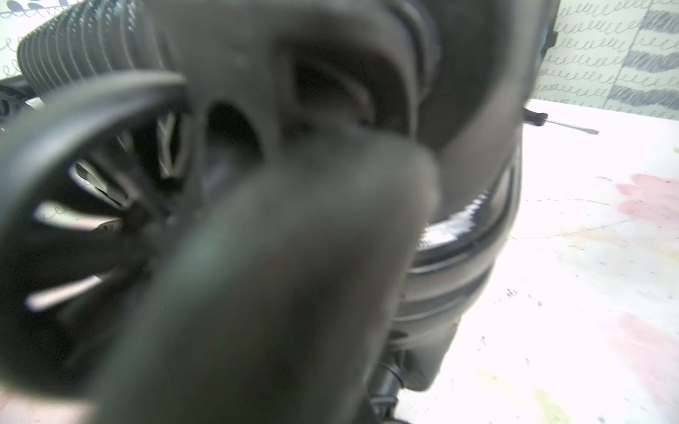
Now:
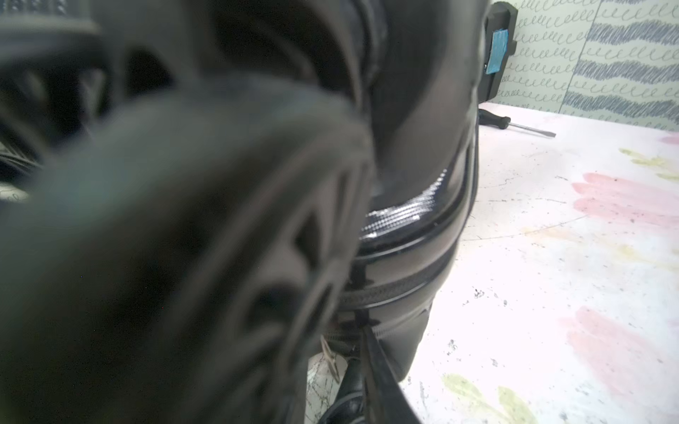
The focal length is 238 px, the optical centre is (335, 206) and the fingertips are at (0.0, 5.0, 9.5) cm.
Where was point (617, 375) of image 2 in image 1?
[662, 384]
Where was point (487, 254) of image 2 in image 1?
[520, 254]
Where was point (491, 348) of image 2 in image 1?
[524, 348]
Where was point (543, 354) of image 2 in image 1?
[580, 357]
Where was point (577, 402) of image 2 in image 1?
[617, 407]
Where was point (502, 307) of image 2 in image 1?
[536, 308]
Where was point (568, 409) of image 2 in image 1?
[606, 413]
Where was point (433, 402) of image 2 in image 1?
[463, 394]
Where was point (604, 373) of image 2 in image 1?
[648, 380]
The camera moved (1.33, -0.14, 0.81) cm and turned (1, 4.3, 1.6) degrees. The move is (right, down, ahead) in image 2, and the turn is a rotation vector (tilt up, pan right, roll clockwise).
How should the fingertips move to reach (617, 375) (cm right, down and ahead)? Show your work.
In image 1: (662, 384)
Lens distortion: small
Corrected for the turn = (662, 384) rotated by (-1, -4.3, -1.6) degrees = (623, 365)
Parallax in y = 365 - 375 = -10 px
Pixels from centre = 365 - 206 = 159 px
Depth = (focal length × move down - pixels from centre × move ahead) / parallax = (238 × (-0.14) - 159 × 0.81) / (-10) = (-33.32 - 128.79) / (-10) = -162.11 / (-10) = 16.2 cm
Right of the camera ≈ 19.3 cm
Down from the camera ≈ 10.8 cm
Offset = (right, down, depth) - fingertips = (19.3, 10.8, 16.2) - (0.0, 5.0, 9.5) = (19.3, 5.8, 6.7) cm
Between the fingers? no
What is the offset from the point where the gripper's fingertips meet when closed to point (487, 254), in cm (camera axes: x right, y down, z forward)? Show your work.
In image 1: (520, 254)
Lens distortion: small
Corrected for the turn = (520, 254) rotated by (-1, -4.3, -1.6) degrees = (495, 251)
Parallax in x = 495 - 487 = 8 px, too small to triangulate
Depth by eye ≈ 24.0 cm
Right of the camera ≈ 15.3 cm
Down from the camera ≈ 4.5 cm
Offset = (right, down, depth) - fingertips = (15.3, 4.5, 24.0) - (0.0, 5.0, 9.5) = (15.3, -0.5, 14.5) cm
Between the fingers? no
